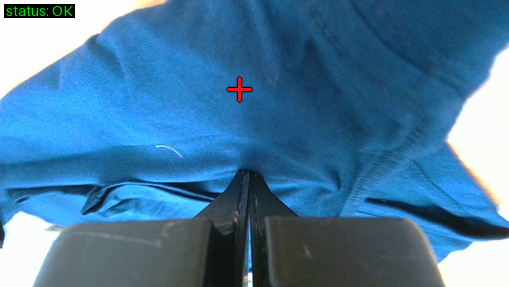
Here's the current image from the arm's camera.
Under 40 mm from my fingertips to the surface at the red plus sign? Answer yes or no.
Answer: no
